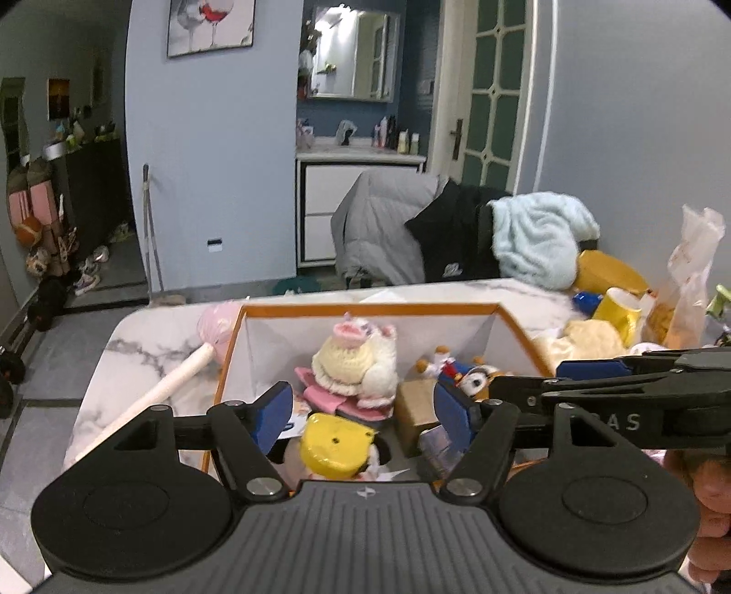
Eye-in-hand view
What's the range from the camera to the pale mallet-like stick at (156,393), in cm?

about 32.5 cm

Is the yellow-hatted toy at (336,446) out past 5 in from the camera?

yes

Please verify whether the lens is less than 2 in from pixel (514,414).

no

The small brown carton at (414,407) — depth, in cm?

about 31.4 cm

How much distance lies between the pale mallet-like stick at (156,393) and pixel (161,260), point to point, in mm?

about 1647 mm

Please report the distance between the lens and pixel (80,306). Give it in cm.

about 166.6 cm

